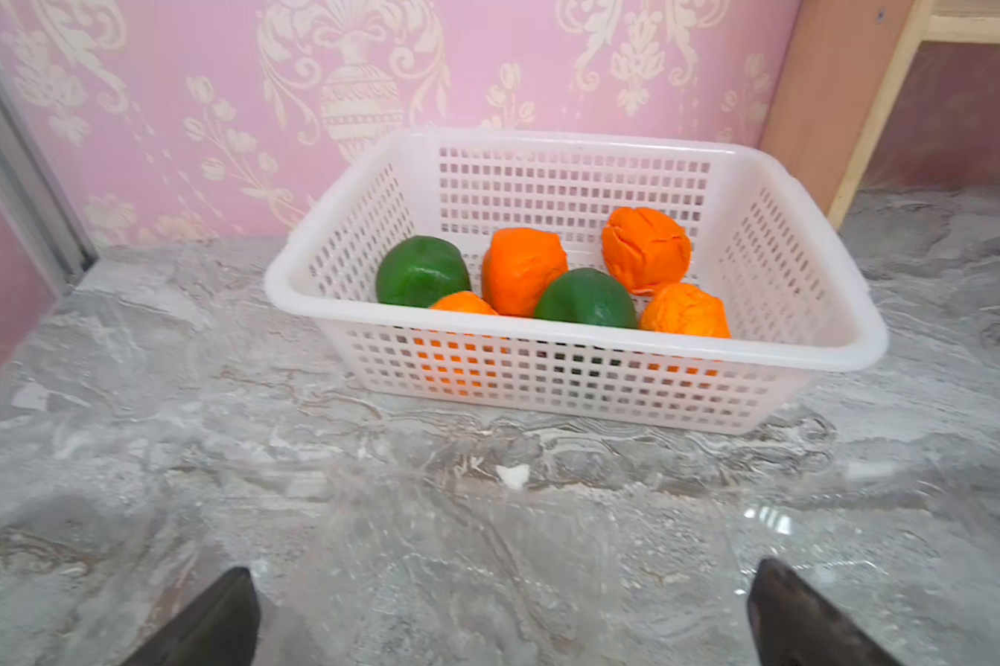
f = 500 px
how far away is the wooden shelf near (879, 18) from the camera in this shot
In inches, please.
14.3 inches
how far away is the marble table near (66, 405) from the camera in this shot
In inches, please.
14.3 inches
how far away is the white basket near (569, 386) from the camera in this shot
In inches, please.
12.5 inches
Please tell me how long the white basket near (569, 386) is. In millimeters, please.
350 millimeters
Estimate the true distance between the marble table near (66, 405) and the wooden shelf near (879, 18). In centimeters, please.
64.6 centimeters
